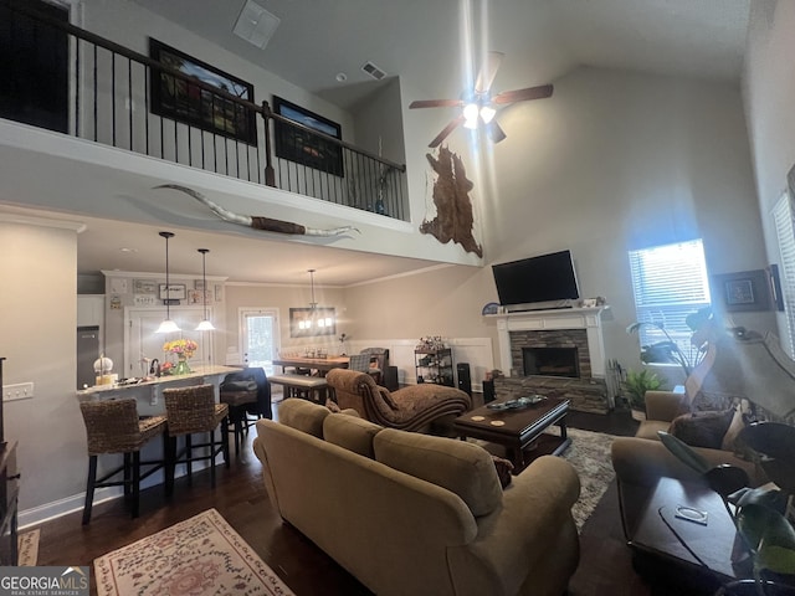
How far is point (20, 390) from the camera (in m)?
2.67
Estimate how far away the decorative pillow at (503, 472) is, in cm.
169.1
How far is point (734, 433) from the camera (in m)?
1.97
